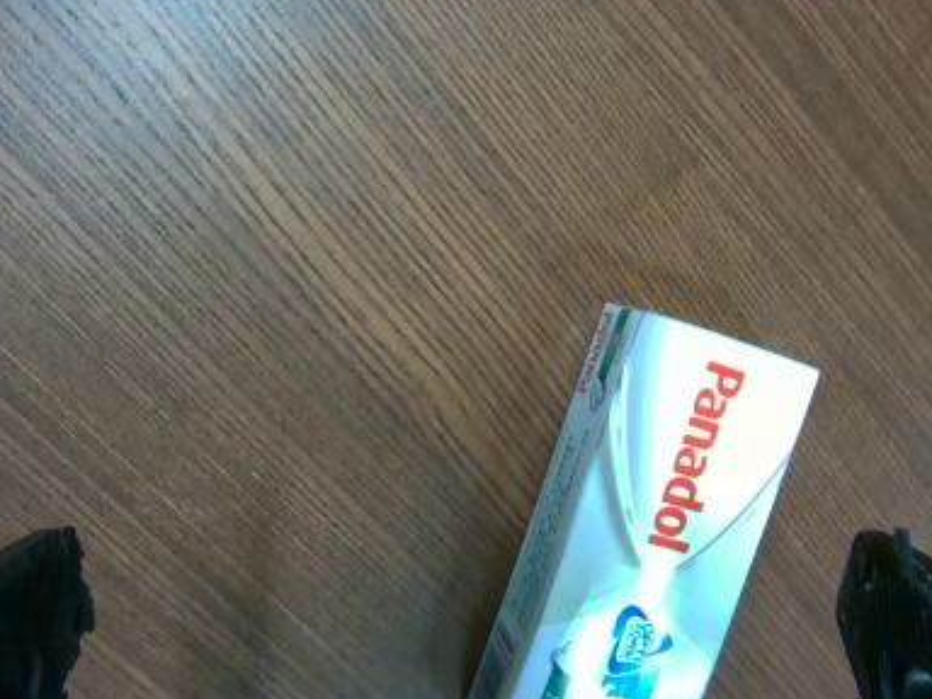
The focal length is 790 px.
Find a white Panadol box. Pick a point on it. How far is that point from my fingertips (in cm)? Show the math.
Where the fingertips would meet: pixel (460, 572), depth ≈ 9.5 cm
White Panadol box: pixel (690, 399), depth ≈ 19.0 cm
Ahead = object depth - fingertip depth = 19.0 - 9.5 = 9.5 cm
Right of the fingertips ≈ 5.4 cm
Down from the fingertips ≈ -0.8 cm
Distance = √(ahead² + right² + down²) = √(9.5² + 5.4² + (-0.8)²) = 11.0 cm
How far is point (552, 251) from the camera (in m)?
0.206
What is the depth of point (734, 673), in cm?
22.5
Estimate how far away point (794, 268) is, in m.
0.219
